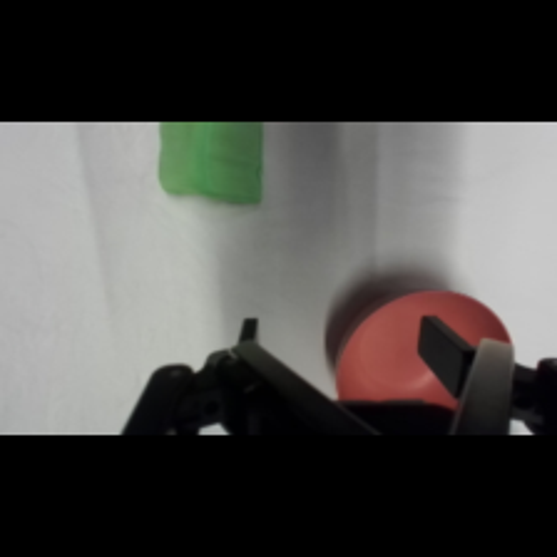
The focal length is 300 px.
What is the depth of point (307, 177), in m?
0.307
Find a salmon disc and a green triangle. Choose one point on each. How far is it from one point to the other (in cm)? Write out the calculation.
Salmon disc: at (399, 341), depth ≈ 34.3 cm
Green triangle: at (212, 162), depth ≈ 27.0 cm
Gap across the image ≈ 26.4 cm
Depth gap = 34.3 - 27.0 = 7.3 cm
Straight-line distance = √(gap across the image² + depth gap²) = √(26.4² + 7.3²) = 27.4 cm
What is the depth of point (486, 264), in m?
0.333
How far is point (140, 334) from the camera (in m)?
0.336
